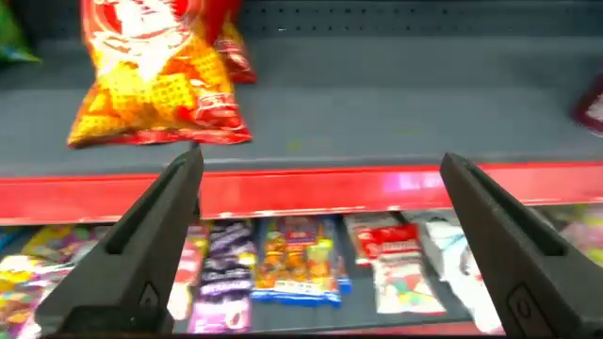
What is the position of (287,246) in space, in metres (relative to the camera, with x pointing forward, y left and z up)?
(0.518, 0.024, -0.114)

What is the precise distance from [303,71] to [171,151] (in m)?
0.169

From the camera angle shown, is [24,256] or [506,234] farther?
[24,256]

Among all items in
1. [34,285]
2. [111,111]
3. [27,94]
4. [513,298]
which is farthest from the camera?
[34,285]

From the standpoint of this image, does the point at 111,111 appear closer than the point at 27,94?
Yes

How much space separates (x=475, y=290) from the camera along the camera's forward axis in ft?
1.605

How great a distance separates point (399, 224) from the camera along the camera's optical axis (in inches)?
22.16

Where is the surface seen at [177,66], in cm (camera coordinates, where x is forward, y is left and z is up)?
(21.1, 8.5, 7.6)

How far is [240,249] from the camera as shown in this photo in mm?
532

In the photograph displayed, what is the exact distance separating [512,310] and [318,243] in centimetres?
44.9

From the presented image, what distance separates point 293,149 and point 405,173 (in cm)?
8.3

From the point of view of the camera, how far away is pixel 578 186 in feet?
0.796

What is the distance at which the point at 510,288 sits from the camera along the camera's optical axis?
0.282 feet

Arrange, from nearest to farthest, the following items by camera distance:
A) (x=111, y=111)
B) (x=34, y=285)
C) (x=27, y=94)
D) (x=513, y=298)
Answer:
1. (x=513, y=298)
2. (x=111, y=111)
3. (x=27, y=94)
4. (x=34, y=285)

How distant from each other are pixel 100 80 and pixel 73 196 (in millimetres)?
83

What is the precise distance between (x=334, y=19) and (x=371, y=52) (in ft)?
0.227

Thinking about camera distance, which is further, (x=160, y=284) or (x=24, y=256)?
(x=24, y=256)

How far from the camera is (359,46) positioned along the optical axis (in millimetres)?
385

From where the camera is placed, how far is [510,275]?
0.086 metres

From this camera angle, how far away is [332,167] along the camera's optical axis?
0.224 m

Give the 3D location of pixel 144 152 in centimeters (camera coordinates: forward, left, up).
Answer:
(23.1, 11.7, 1.9)

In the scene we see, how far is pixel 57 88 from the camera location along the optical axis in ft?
0.980

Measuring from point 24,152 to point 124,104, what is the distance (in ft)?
0.302
